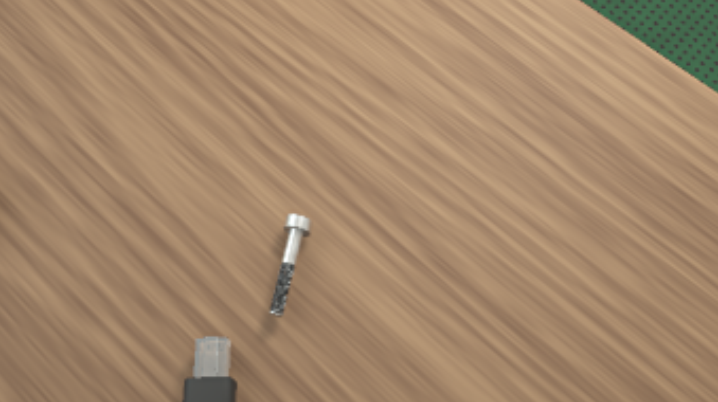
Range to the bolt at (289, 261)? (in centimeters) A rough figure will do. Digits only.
24
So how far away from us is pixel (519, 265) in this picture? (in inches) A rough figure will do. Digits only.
10
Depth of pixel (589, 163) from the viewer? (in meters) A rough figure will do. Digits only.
0.27
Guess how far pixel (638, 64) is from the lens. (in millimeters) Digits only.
297
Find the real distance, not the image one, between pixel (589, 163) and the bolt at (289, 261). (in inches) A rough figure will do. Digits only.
6
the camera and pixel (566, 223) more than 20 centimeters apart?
yes
